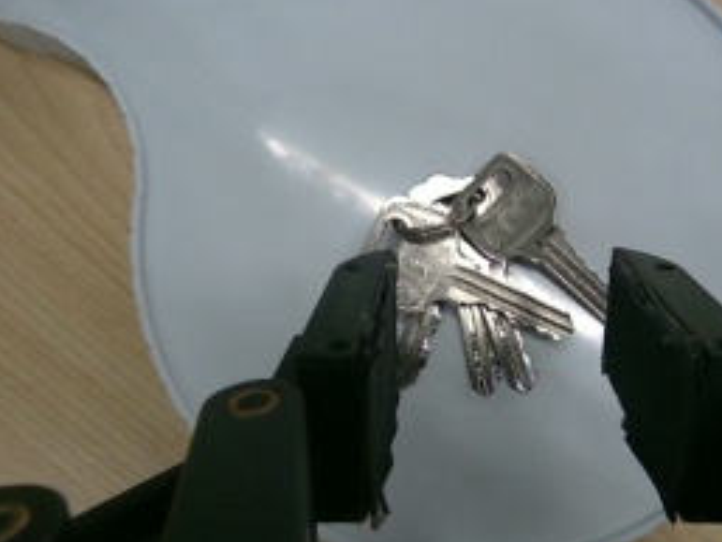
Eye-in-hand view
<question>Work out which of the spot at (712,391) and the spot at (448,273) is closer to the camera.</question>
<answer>the spot at (712,391)</answer>
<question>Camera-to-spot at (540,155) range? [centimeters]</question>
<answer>about 15.1 cm</answer>
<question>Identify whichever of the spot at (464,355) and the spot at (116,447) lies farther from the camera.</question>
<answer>the spot at (116,447)</answer>
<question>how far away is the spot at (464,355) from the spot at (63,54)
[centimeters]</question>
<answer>about 14.0 cm</answer>
